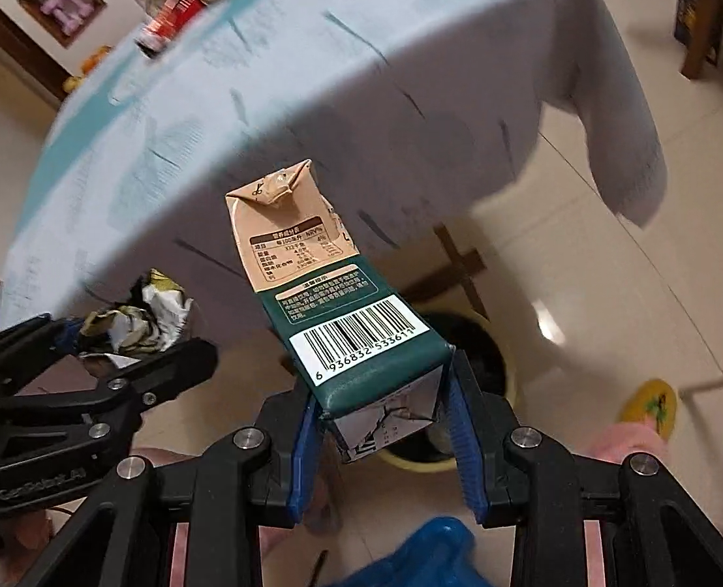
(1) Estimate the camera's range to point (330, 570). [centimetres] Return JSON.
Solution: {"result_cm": 74.2}
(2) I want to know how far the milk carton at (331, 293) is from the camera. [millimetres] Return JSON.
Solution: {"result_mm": 123}
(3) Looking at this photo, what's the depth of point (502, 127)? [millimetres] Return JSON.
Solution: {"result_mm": 256}
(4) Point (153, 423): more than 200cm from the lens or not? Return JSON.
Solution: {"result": false}
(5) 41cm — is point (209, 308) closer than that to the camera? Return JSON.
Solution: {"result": true}
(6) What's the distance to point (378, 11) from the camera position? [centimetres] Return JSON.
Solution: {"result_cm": 21.3}
